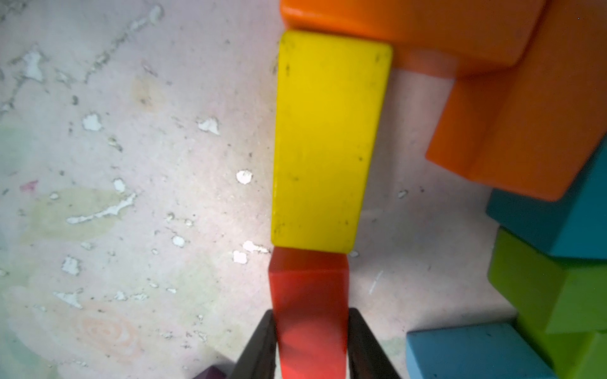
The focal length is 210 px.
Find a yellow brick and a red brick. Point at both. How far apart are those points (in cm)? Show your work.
Yellow brick: pixel (328, 140), depth ≈ 6.2 cm
Red brick: pixel (309, 294), depth ≈ 7.8 cm
Offset across the image ≈ 4.9 cm
Depth offset = 7.8 - 6.2 = 1.6 cm
Total distance = √(offset across the image² + depth offset²) = √(4.9² + 1.6²) = 5.2 cm
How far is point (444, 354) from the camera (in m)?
0.11
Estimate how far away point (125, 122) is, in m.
0.09
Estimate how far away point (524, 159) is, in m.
0.06
